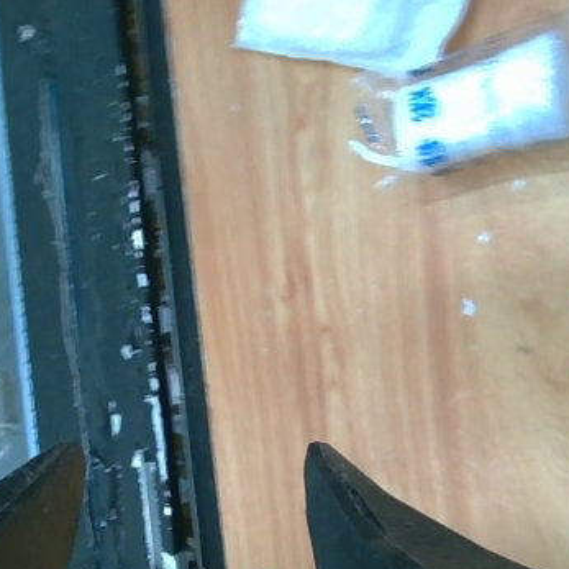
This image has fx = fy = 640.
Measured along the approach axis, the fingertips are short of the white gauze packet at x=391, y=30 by 18 centimeters.
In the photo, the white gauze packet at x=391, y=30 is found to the right of the gripper.
